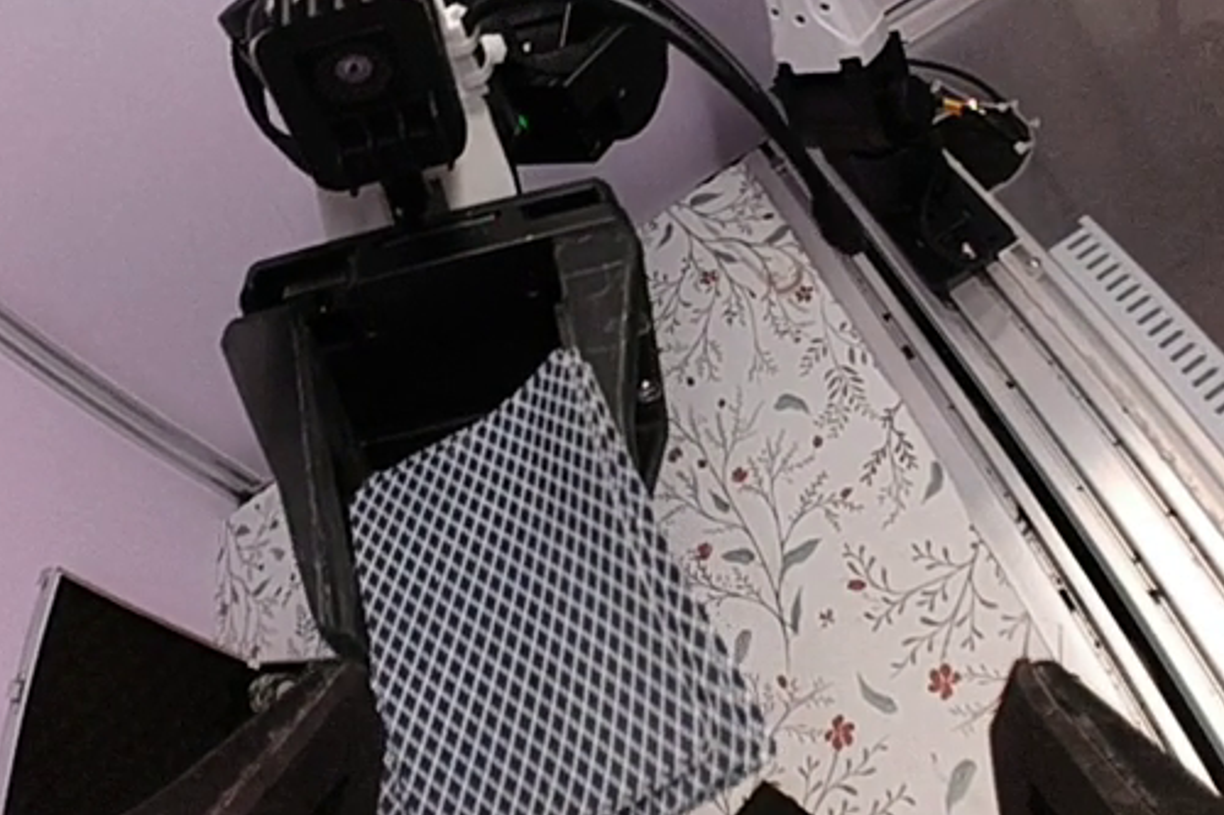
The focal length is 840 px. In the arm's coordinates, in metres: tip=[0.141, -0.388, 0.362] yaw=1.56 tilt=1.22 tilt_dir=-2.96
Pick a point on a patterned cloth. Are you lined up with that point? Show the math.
Patterned cloth: at (561, 698)
Spot straight below the gripper: (748, 736)
Error right in the image ≈ -0.033 m
Error up in the image ≈ 0.009 m
Image right, in the arm's axes = (cos(yaw), sin(yaw)) = (cos(1.56), sin(1.56)) = (0.011, 1.000)
Image up, in the arm's axes = (-sin(yaw), cos(yaw)) = (-1.000, 0.011)
Move = error right × image right + error up × image up = -0.033 × (0.011, 1.000) + 0.009 × (-1.000, 0.011) = (-0.009, -0.033) m
New position = tip + move = (0.141, -0.388) + (-0.009, -0.033) = (0.132, -0.421) m
Length of the move = √((-0.009)² + (-0.033)²) = 0.034 m
Lined up (within 0.02 m)? 0.034 ≥ 0.02, so no
